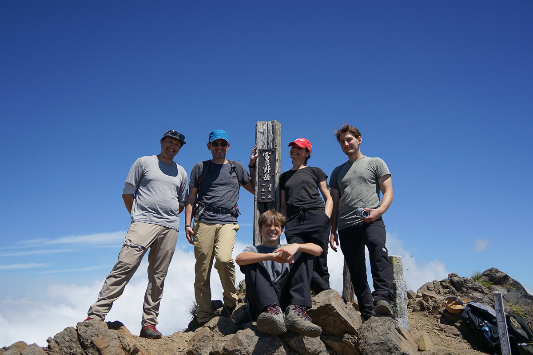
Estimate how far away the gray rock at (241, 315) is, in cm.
569.5
